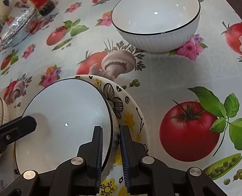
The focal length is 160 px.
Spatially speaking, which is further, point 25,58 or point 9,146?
point 25,58

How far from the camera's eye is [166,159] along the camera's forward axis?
151 mm

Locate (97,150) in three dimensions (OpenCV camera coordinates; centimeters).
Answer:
(-1.4, 3.2, 8.9)

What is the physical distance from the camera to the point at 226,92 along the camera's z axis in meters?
0.156

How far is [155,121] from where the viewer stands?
174 mm

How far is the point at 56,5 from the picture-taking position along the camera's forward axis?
462mm

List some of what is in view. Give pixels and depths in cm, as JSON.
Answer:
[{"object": "flowered plate", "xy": [128, 116], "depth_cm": 13.9}, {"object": "white bowl", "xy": [66, 121], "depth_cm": 15.8}]

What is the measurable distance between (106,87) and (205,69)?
129 mm

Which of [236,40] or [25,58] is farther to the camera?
[25,58]

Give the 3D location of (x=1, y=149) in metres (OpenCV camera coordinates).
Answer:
(-0.110, 0.050, 0.107)

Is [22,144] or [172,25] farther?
[172,25]

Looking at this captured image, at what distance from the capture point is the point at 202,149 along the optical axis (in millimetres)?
141

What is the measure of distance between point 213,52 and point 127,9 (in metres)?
0.137

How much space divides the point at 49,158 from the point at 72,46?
0.226 meters

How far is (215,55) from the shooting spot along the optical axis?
17.9 cm

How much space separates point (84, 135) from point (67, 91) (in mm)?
48

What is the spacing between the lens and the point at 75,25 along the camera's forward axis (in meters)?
0.329

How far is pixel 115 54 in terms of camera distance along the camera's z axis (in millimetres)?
239
